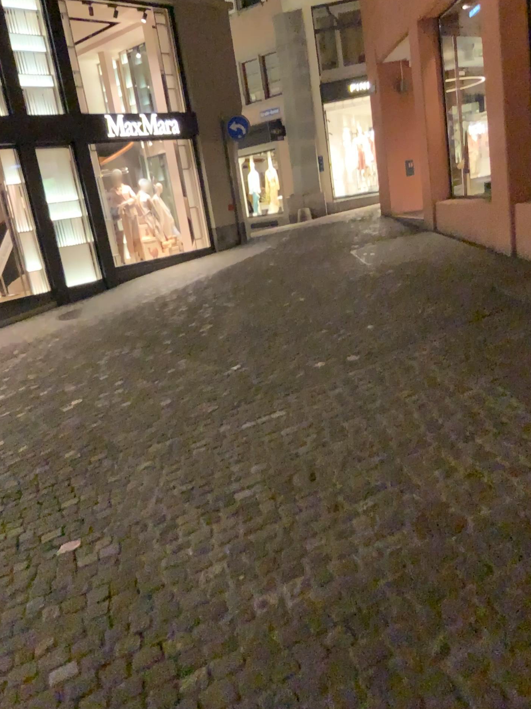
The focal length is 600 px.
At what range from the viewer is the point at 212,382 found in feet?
15.9

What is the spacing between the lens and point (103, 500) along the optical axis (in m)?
3.28

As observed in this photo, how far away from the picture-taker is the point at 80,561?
2.70 m

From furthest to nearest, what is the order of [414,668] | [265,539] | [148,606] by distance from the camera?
[265,539] > [148,606] > [414,668]

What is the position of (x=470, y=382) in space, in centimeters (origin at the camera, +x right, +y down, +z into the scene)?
(122, 17, 357)

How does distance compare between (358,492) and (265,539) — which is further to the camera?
(358,492)

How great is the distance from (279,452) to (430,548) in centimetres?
125

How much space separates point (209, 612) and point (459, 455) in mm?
1364

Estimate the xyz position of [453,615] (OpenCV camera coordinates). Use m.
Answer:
(0.58, 0.81, 1.87)

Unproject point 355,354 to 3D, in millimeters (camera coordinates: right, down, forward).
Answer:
(685, 1, 4557)

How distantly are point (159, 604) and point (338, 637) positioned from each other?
739 millimetres

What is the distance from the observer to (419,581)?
6.71ft

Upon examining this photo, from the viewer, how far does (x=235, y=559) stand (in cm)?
243

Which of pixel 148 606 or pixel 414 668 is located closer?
pixel 414 668

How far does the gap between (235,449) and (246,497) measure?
0.62 meters

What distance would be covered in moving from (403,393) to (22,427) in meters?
3.18

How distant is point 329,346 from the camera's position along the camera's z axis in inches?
193

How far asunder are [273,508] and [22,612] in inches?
44.1

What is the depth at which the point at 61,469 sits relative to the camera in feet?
12.7

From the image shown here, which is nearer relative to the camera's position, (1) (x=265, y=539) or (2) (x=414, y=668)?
(2) (x=414, y=668)

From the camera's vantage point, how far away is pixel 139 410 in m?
4.67

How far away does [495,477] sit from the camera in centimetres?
254

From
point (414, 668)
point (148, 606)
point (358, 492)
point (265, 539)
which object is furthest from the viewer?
point (358, 492)
